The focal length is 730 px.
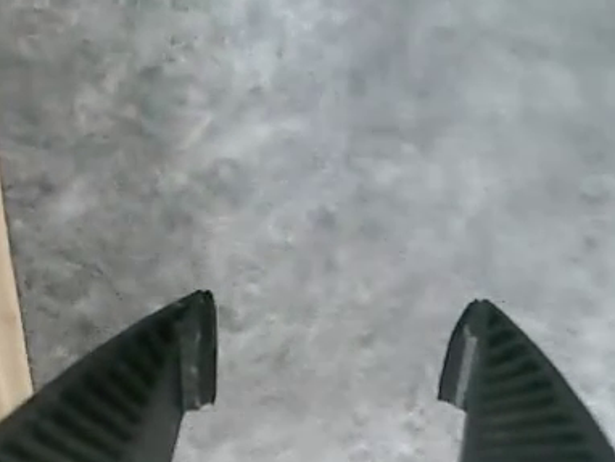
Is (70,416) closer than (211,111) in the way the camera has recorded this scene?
Yes

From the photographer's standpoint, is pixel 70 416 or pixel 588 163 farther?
pixel 588 163

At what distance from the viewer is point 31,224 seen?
6.53 inches

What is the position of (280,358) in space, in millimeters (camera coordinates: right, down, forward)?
(-7, 32, 186)

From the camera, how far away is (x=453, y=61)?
143mm

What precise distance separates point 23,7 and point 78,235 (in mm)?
54

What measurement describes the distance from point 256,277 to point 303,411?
0.04m

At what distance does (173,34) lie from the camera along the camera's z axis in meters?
0.14

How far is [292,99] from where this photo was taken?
0.486 ft

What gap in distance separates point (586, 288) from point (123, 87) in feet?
0.36

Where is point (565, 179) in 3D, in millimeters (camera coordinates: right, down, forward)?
(53, -11, 156)

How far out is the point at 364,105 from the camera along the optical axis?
0.488ft

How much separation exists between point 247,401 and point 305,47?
0.10 m

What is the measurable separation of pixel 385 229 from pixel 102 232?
2.55 inches

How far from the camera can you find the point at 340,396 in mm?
193

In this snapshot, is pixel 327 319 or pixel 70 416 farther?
pixel 327 319

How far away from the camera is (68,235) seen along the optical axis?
6.59 inches

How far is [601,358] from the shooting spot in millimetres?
182

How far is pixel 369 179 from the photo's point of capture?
0.519 ft

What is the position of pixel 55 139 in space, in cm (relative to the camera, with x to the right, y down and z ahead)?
(-5.4, -2.0, 15.4)

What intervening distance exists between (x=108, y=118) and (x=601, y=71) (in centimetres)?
9.7
